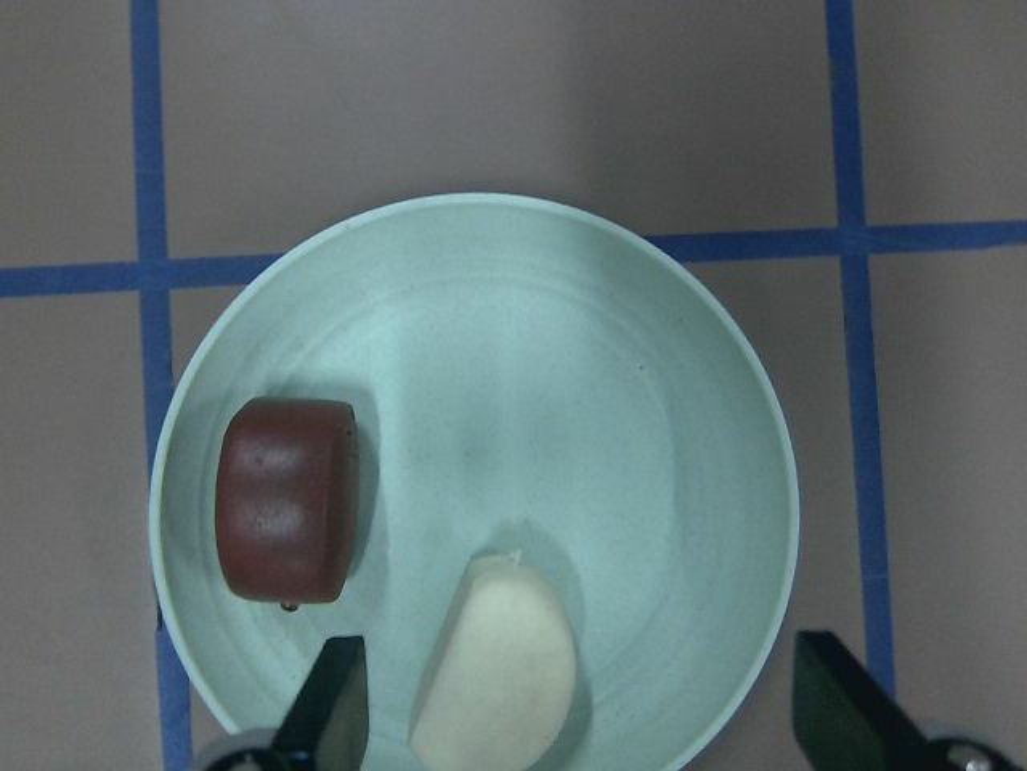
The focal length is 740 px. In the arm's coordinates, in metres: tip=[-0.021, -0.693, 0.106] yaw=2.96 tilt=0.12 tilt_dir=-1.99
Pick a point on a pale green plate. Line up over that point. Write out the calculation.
Pale green plate: at (562, 402)
Spot straight below the gripper: (551, 576)
Offset right in the picture ≈ 0.005 m
Offset up in the picture ≈ 0.054 m
Picture right, in the arm's axes = (cos(yaw), sin(yaw)) = (cos(2.96), sin(2.96)) = (-0.984, 0.181)
Picture up, in the arm's axes = (-sin(yaw), cos(yaw)) = (-0.181, -0.984)
Move = offset right × picture right + offset up × picture up = 0.005 × (-0.984, 0.181) + 0.054 × (-0.181, -0.984) = (-0.015, -0.052) m
New position = tip + move = (-0.021, -0.693) + (-0.015, -0.052) = (-0.036, -0.745) m
Distance to move = √((-0.015)² + (-0.052)²) = 0.054 m
Already lined up (within 0.02 m)? 0.054 ≥ 0.02, so no
